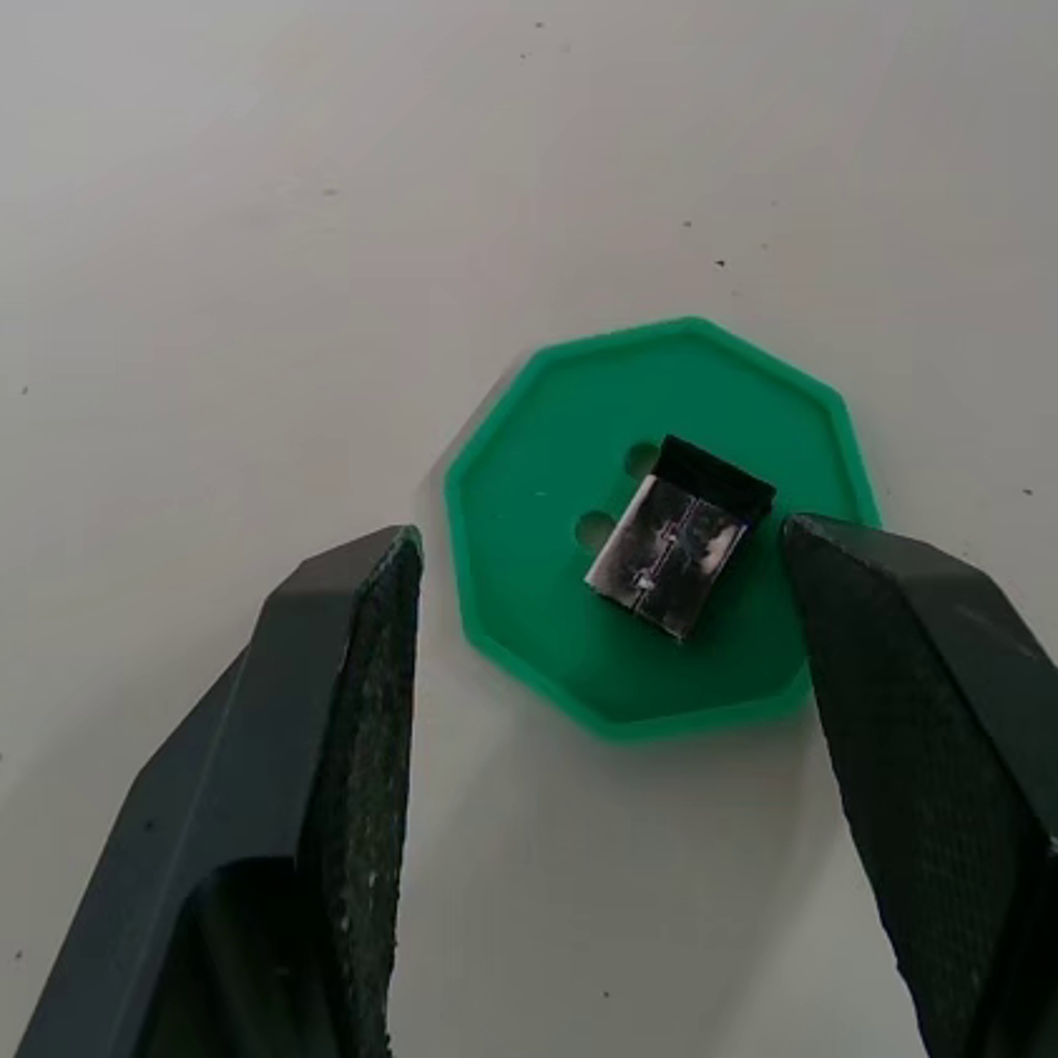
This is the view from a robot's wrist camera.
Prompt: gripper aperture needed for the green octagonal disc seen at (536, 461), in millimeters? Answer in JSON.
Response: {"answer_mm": 46}

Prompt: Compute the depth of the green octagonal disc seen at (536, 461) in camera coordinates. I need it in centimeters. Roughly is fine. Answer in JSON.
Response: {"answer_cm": 11}

